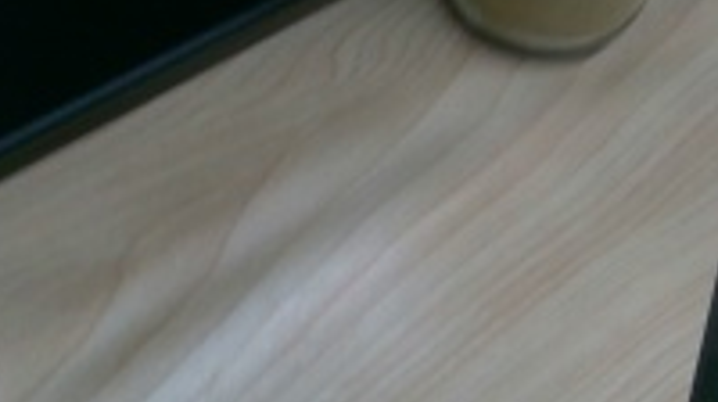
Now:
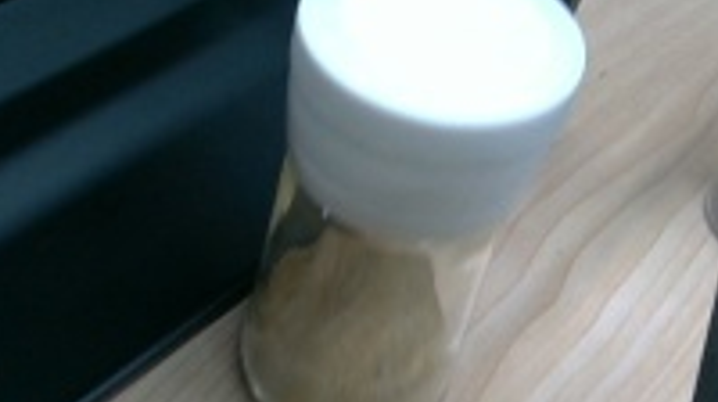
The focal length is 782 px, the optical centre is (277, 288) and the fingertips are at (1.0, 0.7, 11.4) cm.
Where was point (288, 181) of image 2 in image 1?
out of view
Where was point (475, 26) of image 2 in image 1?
out of view
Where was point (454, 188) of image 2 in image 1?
out of view
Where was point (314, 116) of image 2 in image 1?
out of view
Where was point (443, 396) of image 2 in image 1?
[638, 14]
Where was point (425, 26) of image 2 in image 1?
out of view
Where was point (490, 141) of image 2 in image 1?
out of view
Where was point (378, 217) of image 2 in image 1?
out of view
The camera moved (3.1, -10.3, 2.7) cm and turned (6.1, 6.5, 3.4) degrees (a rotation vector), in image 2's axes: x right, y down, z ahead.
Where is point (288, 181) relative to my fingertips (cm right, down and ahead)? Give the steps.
Match in image 1: out of view, so can't triangulate
Estimated depth ≈ 18.9 cm
Right of the camera = (x − centre x) × depth ÷ focal length = (288 − 277) × 18.9 ÷ 782 = 0.3 cm
Down from the camera = (y − centre y) × depth ÷ focal length = (181 − 288) × 18.9 ÷ 782 = -2.6 cm
From the fingertips = (right, down, depth) − fingertips = (0.3, -2.6, 18.9) − (1.0, 0.7, 11.4) = (-0.7, -3.3, 7.5) cm
Between the fingers? no
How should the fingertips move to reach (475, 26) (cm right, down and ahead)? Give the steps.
Match in image 1: out of view, so can't triangulate
Estimated depth ≈ 16.3 cm
Right of the camera = (x − centre x) × depth ÷ focal length = (475 − 277) × 16.3 ÷ 782 = 4.1 cm
Down from the camera = (y − centre y) × depth ÷ focal length = (26 − 288) × 16.3 ÷ 782 = -5.5 cm
From the fingertips = (right, down, depth) − fingertips = (4.1, -5.5, 16.3) − (1.0, 0.7, 11.4) = (3.1, -6.2, 4.9) cm
Between the fingers? no
